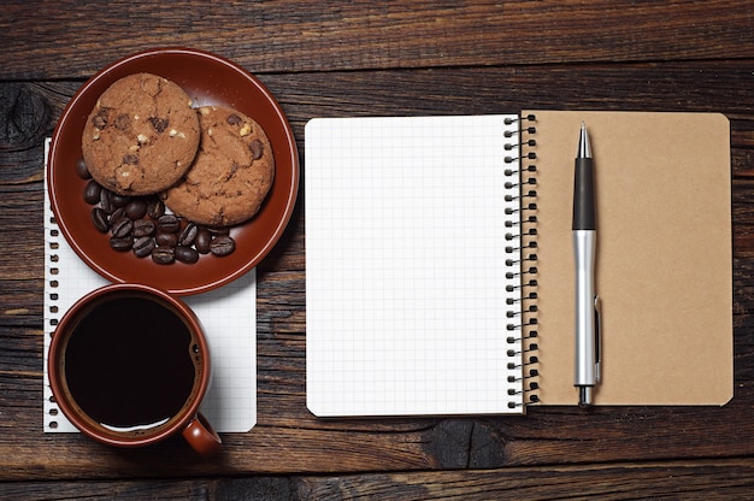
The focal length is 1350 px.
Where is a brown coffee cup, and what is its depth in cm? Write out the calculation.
Pixel: (133, 369)
Endpoints: (71, 307), (216, 452)
Apparent size = √((216 - 71)² + (452 - 307)²) = 205 px
Real size ≈ 9.7 cm
Depth = focal length · real size / apparent size = 1350 · 9.7 / 205 = 63.9 cm
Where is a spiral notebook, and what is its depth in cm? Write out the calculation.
Pixel: (504, 263)
Endpoints: (308, 270), (728, 252)
Apparent size = √((728 - 308)² + (270 - 252)²) = 420 px
Real size ≈ 21.3 cm
Depth = focal length · real size / apparent size = 1350 · 21.3 / 420 = 68.5 cm
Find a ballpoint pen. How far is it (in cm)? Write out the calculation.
Pixel: (587, 273)
Endpoints: (582, 122), (587, 404)
Apparent size = √((587 - 582)² + (404 - 122)²) = 282 px
Real size ≈ 14.1 cm
Depth = focal length · real size / apparent size = 1350 · 14.1 / 282 = 67.5 cm
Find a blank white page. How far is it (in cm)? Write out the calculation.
Pixel: (410, 265)
Endpoints: (407, 118), (412, 412)
Apparent size = √((412 - 407)² + (412 - 118)²) = 294 px
Real size ≈ 14.9 cm
Depth = focal length · real size / apparent size = 1350 · 14.9 / 294 = 68.4 cm
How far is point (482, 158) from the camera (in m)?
0.686
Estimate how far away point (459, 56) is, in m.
0.695
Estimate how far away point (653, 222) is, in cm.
68.5
